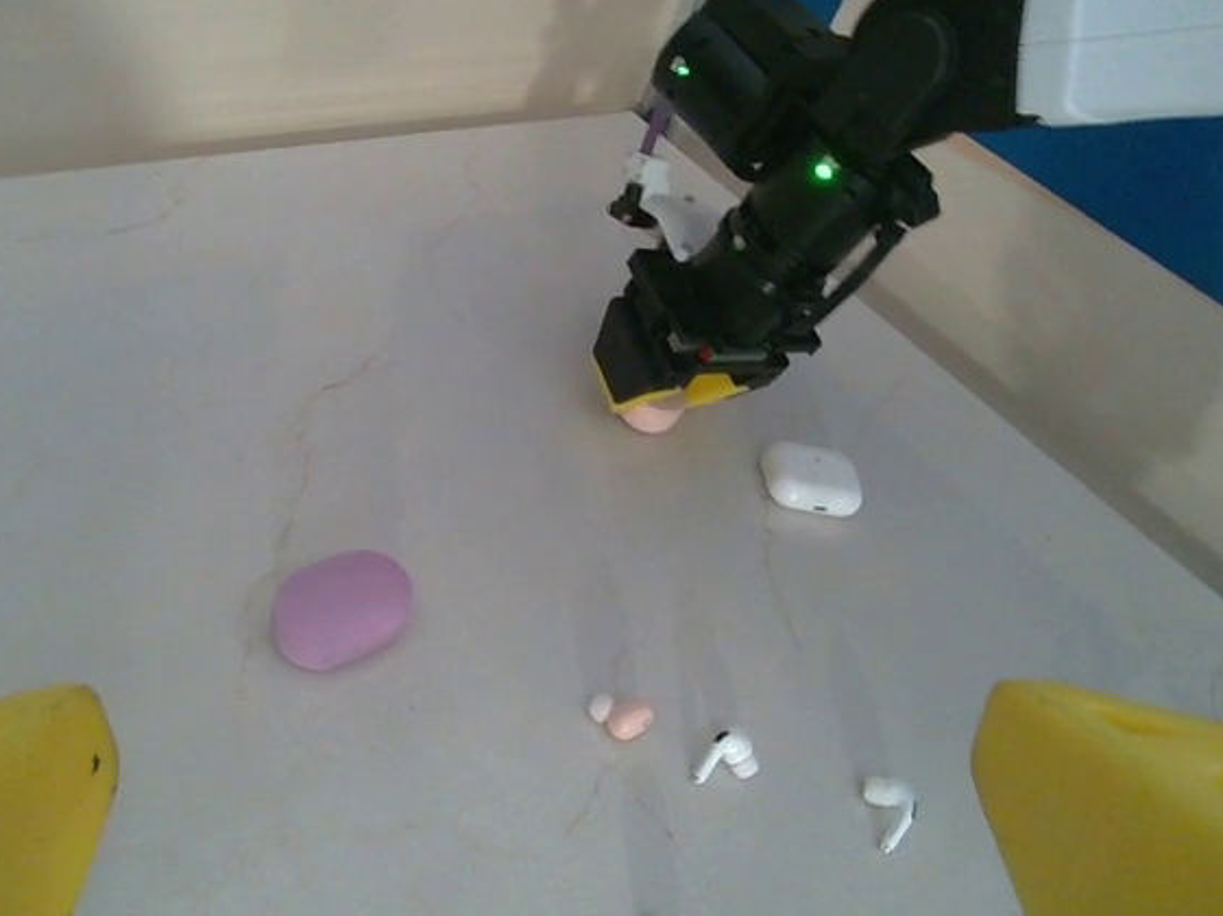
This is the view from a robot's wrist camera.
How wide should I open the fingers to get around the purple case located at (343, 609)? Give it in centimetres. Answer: 6.0 cm.
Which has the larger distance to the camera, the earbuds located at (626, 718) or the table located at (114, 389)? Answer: The table.
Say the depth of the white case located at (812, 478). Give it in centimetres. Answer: 50.0 cm.
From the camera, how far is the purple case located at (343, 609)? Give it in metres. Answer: 0.354 m.
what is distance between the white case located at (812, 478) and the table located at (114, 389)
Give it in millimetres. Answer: 384 mm.
